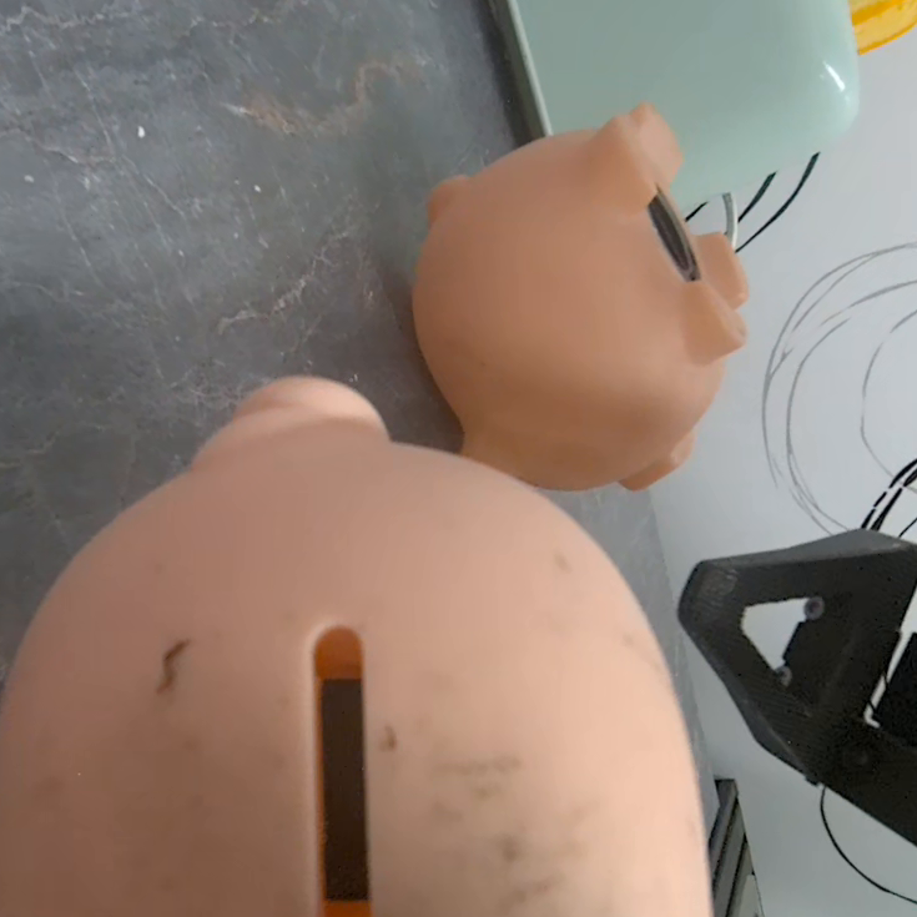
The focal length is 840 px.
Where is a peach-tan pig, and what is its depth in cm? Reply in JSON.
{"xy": [572, 310], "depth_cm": 26.2}
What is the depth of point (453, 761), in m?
0.083
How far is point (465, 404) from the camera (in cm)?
30.3
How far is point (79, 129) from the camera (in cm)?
19.0
